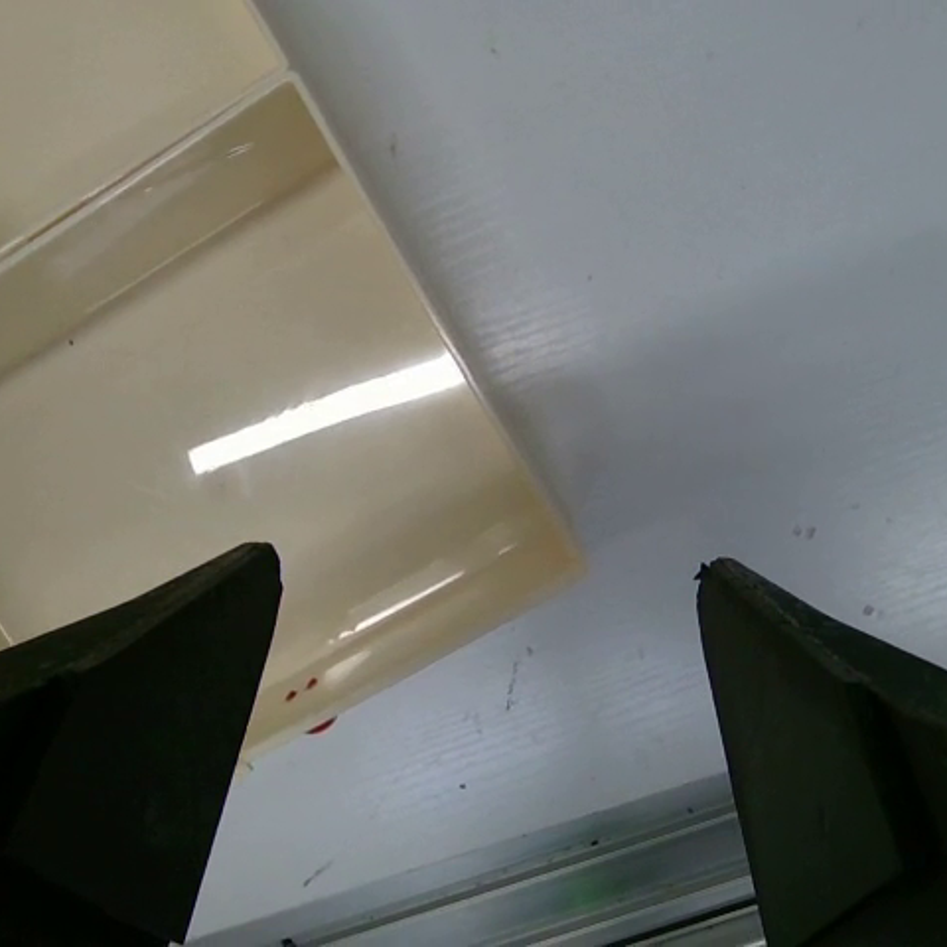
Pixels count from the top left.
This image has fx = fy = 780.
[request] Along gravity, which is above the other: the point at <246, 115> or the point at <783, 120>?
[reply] the point at <246, 115>
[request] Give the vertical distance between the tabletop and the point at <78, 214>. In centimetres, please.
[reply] 7.3 cm
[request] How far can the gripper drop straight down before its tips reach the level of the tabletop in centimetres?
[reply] 14.9 cm
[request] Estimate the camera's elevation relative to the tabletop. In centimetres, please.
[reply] 29.6 cm
